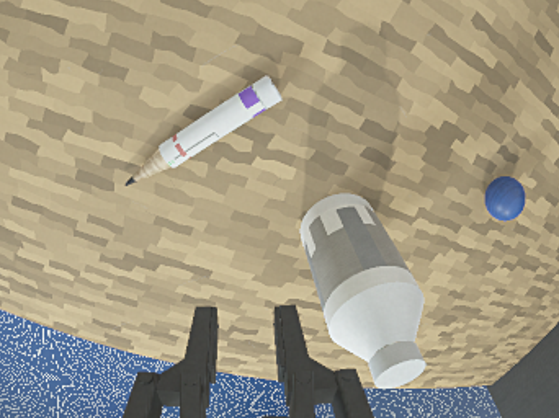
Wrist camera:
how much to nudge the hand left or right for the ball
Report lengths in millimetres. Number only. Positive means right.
218

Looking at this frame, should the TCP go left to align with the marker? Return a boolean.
True

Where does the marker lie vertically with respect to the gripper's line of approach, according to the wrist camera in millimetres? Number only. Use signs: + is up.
38

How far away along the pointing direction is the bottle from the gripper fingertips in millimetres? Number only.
40

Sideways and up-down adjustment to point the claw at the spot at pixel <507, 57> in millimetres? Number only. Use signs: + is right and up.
(208, 95)

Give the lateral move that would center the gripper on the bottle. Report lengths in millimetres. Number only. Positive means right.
67

